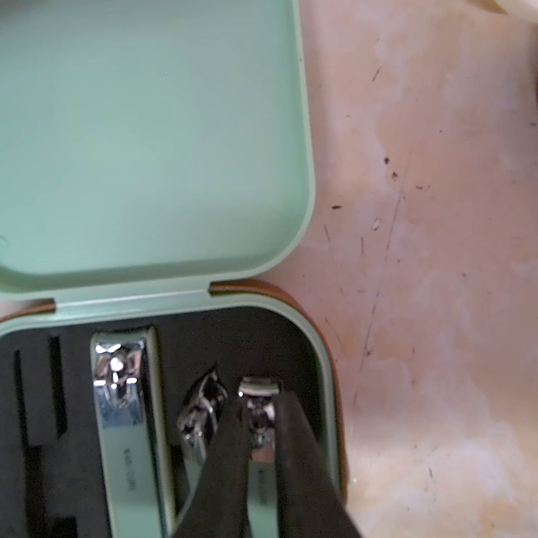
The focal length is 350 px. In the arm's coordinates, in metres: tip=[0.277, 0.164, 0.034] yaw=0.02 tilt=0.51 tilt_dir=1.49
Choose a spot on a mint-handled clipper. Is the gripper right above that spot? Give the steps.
Mint-handled clipper: at (261, 391)
Spot straight below the gripper: (256, 420)
Offset right in the picture ≈ 0.002 m
Offset up in the picture ≈ 0.005 m
Picture right, in the arm's axes = (cos(yaw), sin(yaw)) = (cos(0.02), sin(0.02)) = (1.000, 0.020)
Picture up, in the arm's axes = (-sin(yaw), cos(yaw)) = (-0.020, 1.000)
Move = offset right * picture right + offset up * picture up = 0.002 * (1.000, 0.020) + 0.005 * (-0.020, 1.000) = (0.002, 0.005) m
Target = tip + move = (0.277, 0.164) + (0.002, 0.005) = (0.279, 0.169) m
Distance to move = sqrt(0.002^2 + 0.005^2) = 0.005 m
Lined up (within 0.02 m)? 0.005 < 0.02, so yes
